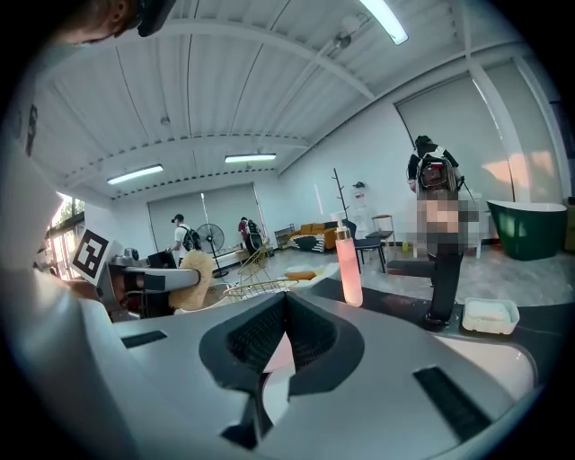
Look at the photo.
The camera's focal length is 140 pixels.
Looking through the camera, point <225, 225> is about four hundred two centimetres away.
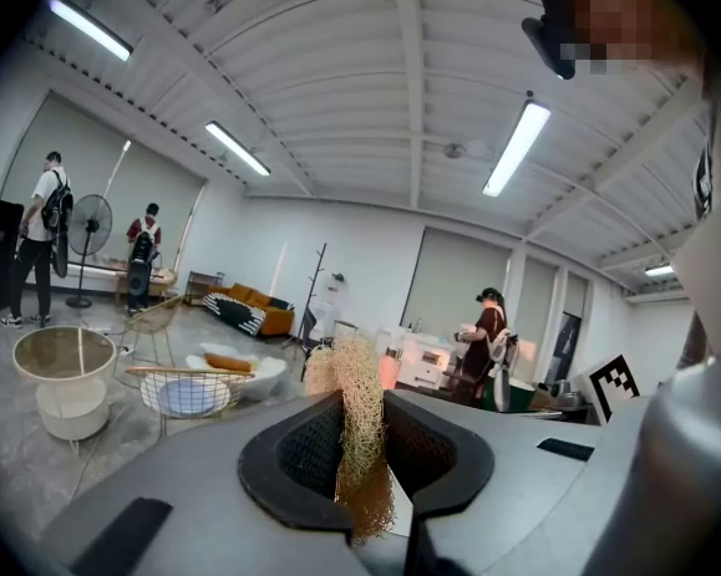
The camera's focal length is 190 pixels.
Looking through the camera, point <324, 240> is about three hundred thirty-five centimetres away.
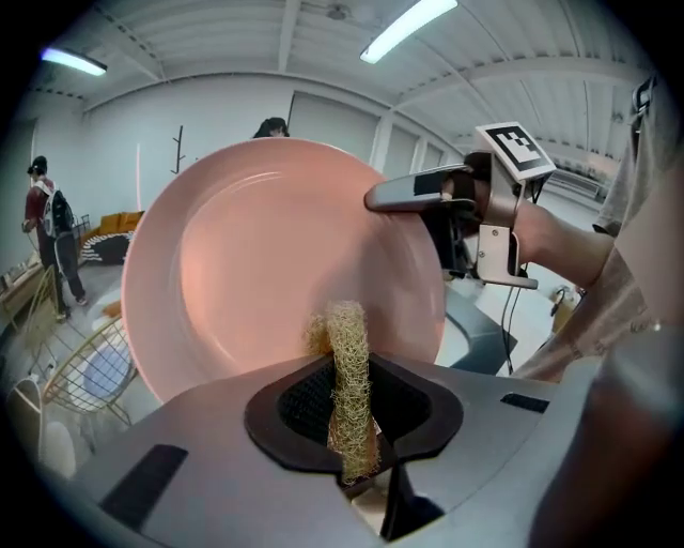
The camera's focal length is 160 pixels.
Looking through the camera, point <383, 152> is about two hundred sixty-one centimetres away.
